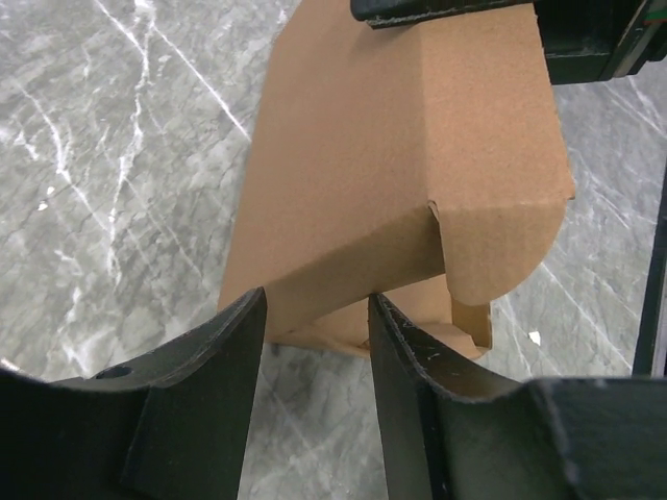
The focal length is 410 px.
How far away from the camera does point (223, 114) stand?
275 millimetres

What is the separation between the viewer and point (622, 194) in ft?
1.129

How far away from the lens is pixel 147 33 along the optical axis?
287 millimetres

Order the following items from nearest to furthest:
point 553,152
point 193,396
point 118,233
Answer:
point 193,396 → point 553,152 → point 118,233

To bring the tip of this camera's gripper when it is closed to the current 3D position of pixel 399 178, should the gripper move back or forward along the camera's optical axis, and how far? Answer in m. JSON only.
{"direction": "back", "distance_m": 0.028}

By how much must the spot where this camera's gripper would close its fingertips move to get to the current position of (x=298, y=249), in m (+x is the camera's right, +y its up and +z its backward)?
(-0.007, 0.019, -0.007)

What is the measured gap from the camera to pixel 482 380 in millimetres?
72

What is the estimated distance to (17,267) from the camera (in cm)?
20.6

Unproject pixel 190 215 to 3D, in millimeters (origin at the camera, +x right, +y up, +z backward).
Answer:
(-84, 22, -240)

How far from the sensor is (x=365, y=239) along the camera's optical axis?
0.420ft

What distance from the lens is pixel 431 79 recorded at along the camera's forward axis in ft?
0.400

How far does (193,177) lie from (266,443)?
0.519ft

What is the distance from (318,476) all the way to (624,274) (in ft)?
0.886

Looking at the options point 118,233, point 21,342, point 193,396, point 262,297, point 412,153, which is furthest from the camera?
point 118,233

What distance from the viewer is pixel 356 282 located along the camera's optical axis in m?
0.142

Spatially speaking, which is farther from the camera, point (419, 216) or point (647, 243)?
point (647, 243)

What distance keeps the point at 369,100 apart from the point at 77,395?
13.3cm

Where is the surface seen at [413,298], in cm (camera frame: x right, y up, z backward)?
(4.8, -2.7, -24.3)

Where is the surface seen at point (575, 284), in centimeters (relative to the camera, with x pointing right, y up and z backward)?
(17.6, -2.3, -29.2)

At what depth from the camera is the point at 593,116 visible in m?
0.378

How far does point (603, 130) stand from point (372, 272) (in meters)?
0.357

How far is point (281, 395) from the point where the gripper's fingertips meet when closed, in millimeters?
88

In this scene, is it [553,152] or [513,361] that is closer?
[553,152]

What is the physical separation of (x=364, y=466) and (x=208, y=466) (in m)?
0.146

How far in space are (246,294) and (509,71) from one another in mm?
105

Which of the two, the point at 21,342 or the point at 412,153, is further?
the point at 21,342

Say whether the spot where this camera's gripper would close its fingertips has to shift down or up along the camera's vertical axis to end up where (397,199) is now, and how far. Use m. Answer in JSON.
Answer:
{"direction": "up", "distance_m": 0.033}
